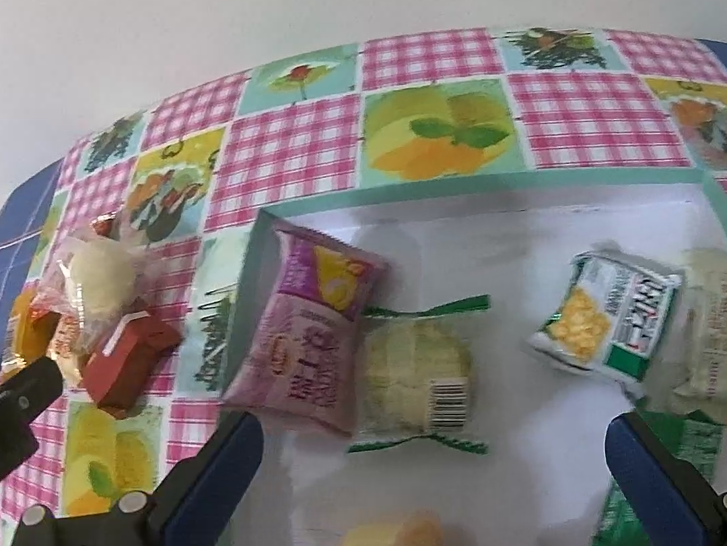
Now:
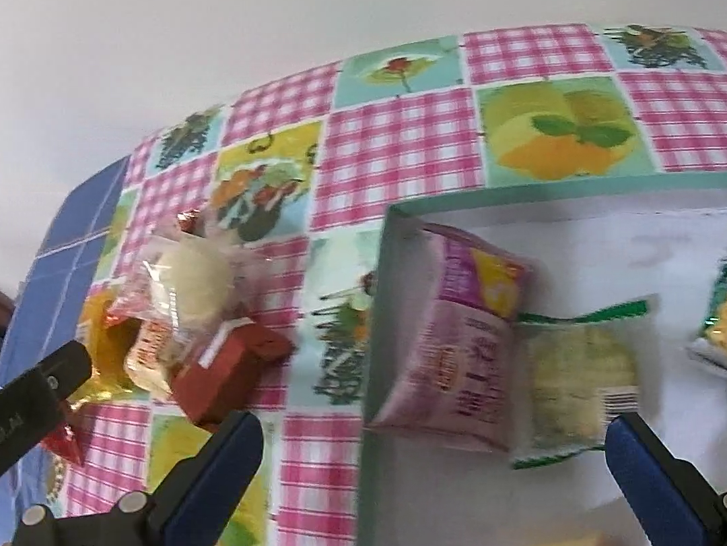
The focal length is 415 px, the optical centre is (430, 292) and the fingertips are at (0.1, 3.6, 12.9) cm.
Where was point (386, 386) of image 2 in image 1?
[236, 370]
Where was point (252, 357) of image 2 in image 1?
[145, 347]
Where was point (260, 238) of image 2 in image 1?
[163, 239]
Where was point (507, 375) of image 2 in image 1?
[348, 364]
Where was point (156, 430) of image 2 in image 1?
[71, 415]
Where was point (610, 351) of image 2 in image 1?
[441, 344]
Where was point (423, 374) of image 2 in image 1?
[259, 359]
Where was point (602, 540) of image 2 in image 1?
[430, 525]
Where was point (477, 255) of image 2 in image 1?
[321, 253]
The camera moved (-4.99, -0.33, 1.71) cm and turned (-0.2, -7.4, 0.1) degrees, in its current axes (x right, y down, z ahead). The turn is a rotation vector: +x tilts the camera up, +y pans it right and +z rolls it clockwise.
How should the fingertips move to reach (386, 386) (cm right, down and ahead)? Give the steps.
Match in image 1: (236, 370)
Lens distortion: too large to triangulate
Depth ≈ 19.0 cm
Right of the camera = (x − centre x) × depth ÷ focal length = (386 − 430) × 19.0 ÷ 415 = -2.0 cm
Down from the camera = (y − centre y) × depth ÷ focal length = (386 − 292) × 19.0 ÷ 415 = 4.3 cm
Offset = (right, down, depth) − fingertips = (-2.0, 4.3, 19.0) − (0.1, 3.6, 12.9) = (-2.1, 0.7, 6.1) cm
Between the fingers? no
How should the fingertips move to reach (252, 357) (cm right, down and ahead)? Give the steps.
Match in image 1: (145, 347)
Lens distortion: too large to triangulate
Depth ≈ 22.2 cm
Right of the camera ≈ -10.3 cm
Down from the camera ≈ 3.8 cm
Offset = (right, down, depth) − fingertips = (-10.3, 3.8, 22.2) − (0.1, 3.6, 12.9) = (-10.4, 0.2, 9.3) cm
Between the fingers? no
